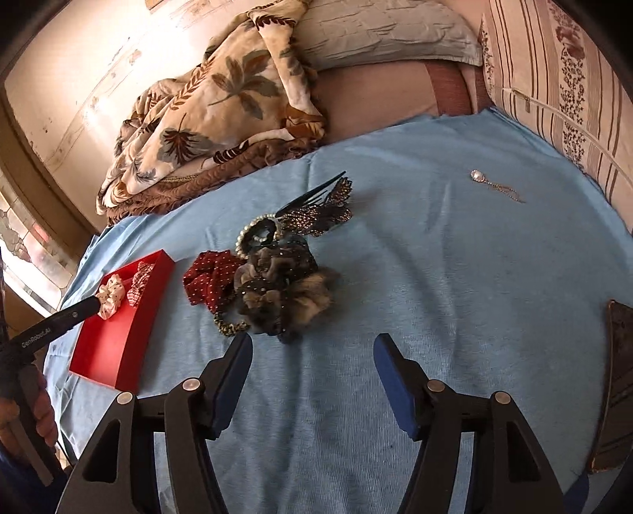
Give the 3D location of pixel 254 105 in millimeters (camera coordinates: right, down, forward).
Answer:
(-113, -324, 379)

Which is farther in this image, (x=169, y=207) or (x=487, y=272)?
(x=169, y=207)

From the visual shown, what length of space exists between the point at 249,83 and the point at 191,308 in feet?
1.347

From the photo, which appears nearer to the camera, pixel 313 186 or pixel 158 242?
pixel 313 186

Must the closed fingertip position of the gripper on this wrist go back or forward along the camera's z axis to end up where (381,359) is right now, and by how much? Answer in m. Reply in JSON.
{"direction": "back", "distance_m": 0.024}

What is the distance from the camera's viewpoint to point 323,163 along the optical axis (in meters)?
0.389

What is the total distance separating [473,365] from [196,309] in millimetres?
304

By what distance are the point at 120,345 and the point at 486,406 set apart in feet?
1.459

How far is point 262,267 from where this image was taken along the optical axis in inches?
8.35

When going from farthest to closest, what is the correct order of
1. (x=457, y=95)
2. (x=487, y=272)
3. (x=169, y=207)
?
(x=169, y=207) > (x=457, y=95) > (x=487, y=272)

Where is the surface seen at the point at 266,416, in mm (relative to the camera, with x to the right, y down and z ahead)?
(-38, 120, 176)

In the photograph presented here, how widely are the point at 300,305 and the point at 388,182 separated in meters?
0.211

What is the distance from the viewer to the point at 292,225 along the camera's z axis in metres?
0.288

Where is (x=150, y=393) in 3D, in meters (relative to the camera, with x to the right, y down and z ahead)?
(-0.198, 0.148, 0.223)

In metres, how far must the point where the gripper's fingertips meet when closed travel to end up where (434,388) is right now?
0.071

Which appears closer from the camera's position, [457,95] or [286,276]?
[286,276]

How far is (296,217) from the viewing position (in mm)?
279

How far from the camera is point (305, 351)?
0.204 meters

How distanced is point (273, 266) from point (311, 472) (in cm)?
17.2

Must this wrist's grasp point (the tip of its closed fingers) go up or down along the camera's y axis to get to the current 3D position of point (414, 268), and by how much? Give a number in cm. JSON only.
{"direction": "up", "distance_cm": 4.1}

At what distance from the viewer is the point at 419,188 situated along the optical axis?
0.271 m

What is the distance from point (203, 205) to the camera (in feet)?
1.530

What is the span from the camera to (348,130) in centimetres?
44.2

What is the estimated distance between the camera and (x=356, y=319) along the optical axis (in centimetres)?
20.6

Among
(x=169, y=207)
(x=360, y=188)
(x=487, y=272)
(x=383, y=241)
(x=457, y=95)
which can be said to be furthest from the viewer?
(x=169, y=207)

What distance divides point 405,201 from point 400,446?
0.830 ft

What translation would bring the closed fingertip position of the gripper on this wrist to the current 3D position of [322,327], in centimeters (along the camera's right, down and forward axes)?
(0.8, 1.2, 8.4)
